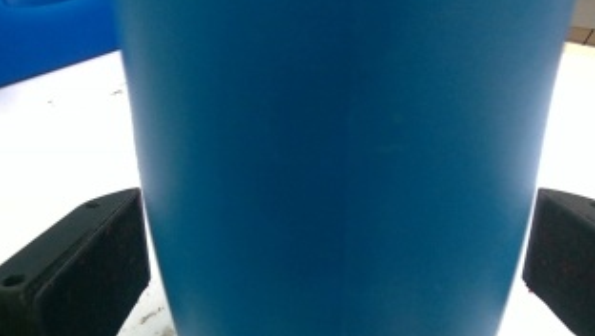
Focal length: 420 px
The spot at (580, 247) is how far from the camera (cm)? Close to 7.9 centimetres.
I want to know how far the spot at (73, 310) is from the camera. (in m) Roughly 0.065 metres from the viewpoint.
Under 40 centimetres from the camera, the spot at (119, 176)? Yes.
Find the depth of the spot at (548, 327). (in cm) About 12.8 centimetres.
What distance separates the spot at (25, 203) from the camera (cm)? Its depth is about 18.8 centimetres.
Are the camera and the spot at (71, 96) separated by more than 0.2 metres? Yes.
